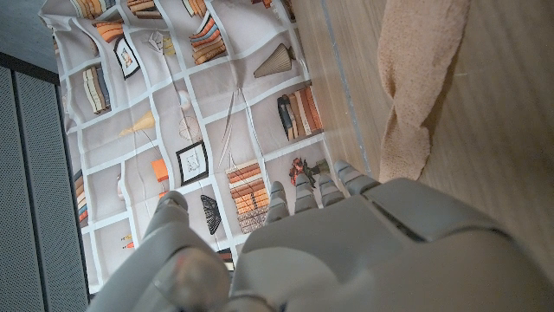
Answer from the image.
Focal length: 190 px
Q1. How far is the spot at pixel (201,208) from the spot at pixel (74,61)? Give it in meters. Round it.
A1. 0.69 meters.

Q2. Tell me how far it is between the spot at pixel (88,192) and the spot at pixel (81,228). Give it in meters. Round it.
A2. 0.11 meters.

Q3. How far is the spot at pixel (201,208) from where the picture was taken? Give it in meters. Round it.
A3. 0.59 meters.

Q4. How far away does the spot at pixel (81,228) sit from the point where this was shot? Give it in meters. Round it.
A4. 0.65 meters.

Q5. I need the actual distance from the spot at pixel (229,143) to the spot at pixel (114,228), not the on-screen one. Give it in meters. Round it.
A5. 0.46 meters.

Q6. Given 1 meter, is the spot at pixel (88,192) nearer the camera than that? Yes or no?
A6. Yes.

